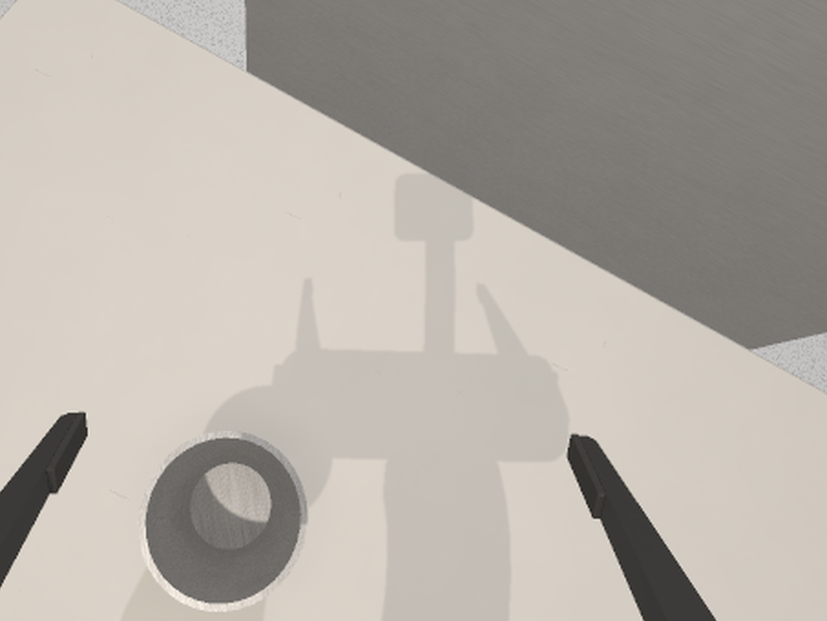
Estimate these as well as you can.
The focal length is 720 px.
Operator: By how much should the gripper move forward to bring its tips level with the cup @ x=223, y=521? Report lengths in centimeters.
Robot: 20.0 centimeters
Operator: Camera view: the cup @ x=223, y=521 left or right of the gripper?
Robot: left
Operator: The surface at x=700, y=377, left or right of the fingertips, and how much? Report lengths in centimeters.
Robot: right 22.8 centimeters
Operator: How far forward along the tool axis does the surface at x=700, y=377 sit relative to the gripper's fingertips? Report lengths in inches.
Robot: 11.2 inches
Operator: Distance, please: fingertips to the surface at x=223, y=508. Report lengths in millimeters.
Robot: 300 millimeters
